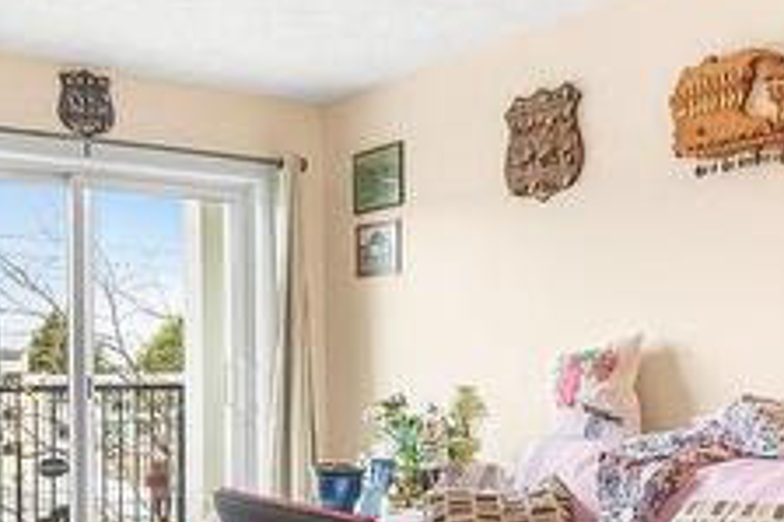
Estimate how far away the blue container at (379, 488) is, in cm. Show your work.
Edge pixels: (384, 456), (371, 518)
True size: about 24.5 cm
Size in the image = sqrt((384 - 371)^2 + (518 - 456)^2) = 63 px
Focal length: about 990 px
Depth = focal length * true size / size in the image = 990 * 24.5 / 63 = 385.0 cm
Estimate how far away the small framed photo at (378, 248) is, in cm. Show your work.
Edge pixels: (378, 220), (378, 277)
True size: about 27.8 cm
Size in the image = 277 - 220 = 57 px
Depth = focal length * true size / size in the image = 990 * 27.8 / 57 = 482.8 cm
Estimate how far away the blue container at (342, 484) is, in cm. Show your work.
Edge pixels: (339, 461), (339, 512)
True size: about 18.6 cm
Size in the image = 512 - 461 = 51 px
Depth = focal length * true size / size in the image = 990 * 18.6 / 51 = 361.1 cm
